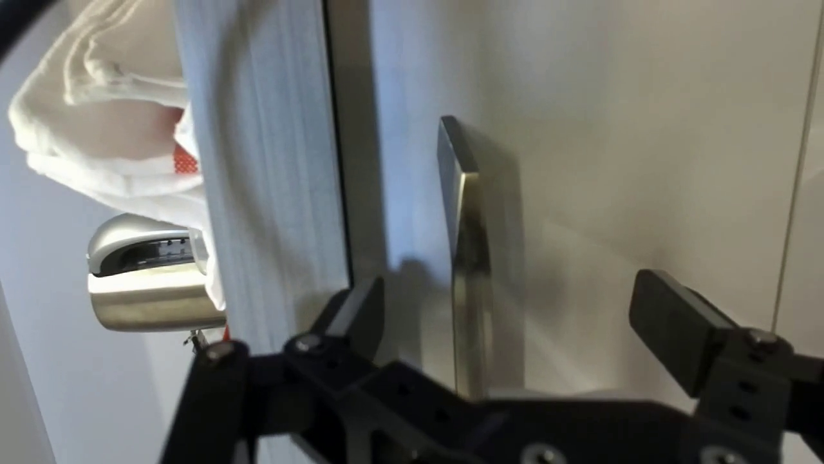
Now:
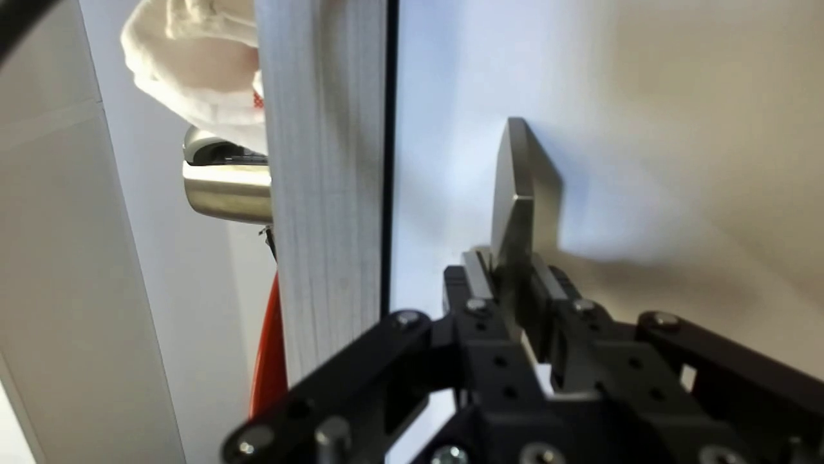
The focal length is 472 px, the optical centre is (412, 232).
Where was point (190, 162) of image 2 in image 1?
[97, 274]
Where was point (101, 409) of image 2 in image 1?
out of view
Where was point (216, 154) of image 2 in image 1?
[127, 260]
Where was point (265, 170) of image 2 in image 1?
[187, 268]
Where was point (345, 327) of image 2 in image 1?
hidden
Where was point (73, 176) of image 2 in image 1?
out of view
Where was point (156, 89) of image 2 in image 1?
[54, 167]
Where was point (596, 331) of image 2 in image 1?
on the gripper
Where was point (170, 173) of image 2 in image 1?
[71, 296]
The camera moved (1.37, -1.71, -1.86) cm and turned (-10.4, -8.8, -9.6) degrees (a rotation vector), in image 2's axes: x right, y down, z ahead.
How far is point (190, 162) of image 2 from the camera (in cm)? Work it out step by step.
In image 1: (97, 274)
Lens distortion: small
Without the rotation = (97, 274) rotated by (10.4, 8.8, 9.6) degrees = (195, 145)
Parallax in y = 145 - 162 = -17 px
Pixels from centre = 145 - 232 = -87 px
Depth = (focal length * move down - pixels from centre * move ahead) / parallax = (472 * (-1.71) - (-87) * (-1.86)) / (-17) = (-807.12 - 161.82) / (-17) = -968.94 / (-17) = 57.0 cm
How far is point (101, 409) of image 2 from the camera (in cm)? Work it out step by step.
In image 1: out of view, so can't triangulate
Depth: about 82.4 cm
